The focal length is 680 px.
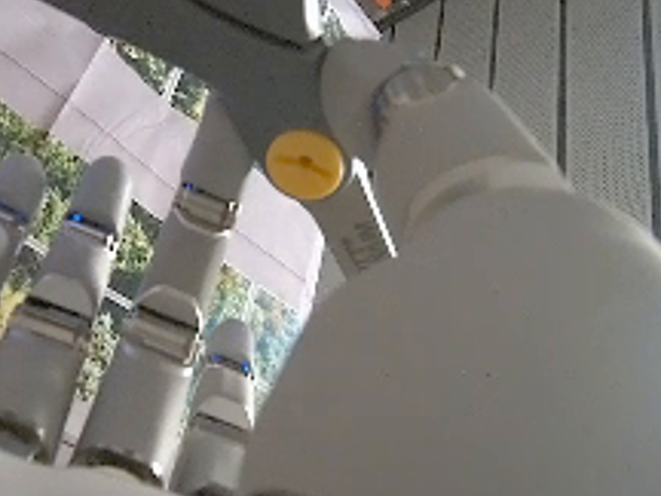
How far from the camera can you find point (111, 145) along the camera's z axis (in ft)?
2.573

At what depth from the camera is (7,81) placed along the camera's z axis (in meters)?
0.704

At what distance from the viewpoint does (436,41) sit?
7.683ft

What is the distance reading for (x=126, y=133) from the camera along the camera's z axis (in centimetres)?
80.5

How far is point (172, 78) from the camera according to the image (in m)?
0.883

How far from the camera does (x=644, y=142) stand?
166.4cm

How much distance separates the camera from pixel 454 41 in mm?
2285

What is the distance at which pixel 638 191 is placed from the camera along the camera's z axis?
1621mm
